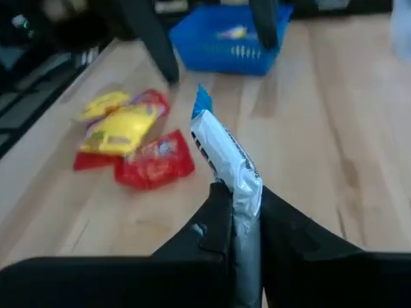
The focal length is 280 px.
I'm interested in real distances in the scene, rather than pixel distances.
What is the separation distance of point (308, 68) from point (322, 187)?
0.208 meters

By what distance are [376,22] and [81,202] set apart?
1.677 feet

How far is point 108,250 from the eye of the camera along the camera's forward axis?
0.225 m

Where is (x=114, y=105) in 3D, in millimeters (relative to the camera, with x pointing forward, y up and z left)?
(328, 56, 105)

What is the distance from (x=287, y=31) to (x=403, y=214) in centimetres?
37.0

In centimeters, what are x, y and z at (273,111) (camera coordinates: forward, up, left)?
(31.7, 4.9, -7.9)

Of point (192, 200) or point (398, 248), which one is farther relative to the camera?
point (192, 200)

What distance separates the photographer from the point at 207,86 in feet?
1.253

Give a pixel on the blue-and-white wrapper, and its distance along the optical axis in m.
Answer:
(238,190), 0.094 m

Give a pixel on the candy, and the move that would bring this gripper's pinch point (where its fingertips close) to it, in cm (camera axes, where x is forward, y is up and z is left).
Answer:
(215, 141), offset (-0.4, 2.3, 1.3)

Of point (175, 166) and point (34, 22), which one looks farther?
point (175, 166)

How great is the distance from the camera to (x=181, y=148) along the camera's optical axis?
0.282 metres

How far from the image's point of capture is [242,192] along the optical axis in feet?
0.306

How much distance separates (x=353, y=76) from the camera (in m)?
0.341

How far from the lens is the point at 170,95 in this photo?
14.90 inches

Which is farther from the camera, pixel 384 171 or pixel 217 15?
pixel 217 15

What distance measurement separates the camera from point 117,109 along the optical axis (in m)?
0.324

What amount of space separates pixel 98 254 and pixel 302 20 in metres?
0.491

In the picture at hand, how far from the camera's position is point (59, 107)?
15.83 inches
